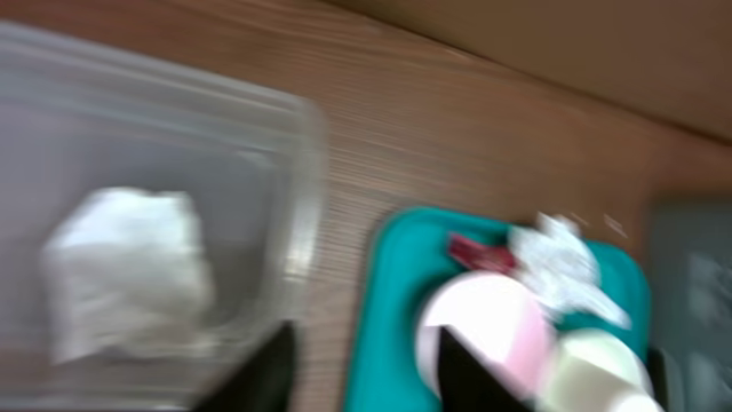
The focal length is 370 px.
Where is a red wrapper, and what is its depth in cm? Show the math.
Location: (468, 251)
Endpoints: (449, 248), (514, 264)
Apparent size = sqrt((514 - 449)^2 + (264 - 248)^2) = 67 px
Physical size: about 5.9 cm
Distance = focal length * physical size / apparent size = 370 * 5.9 / 67 = 32.6 cm
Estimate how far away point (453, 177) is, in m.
0.36
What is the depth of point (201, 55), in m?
0.31
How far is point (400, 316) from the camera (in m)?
0.34
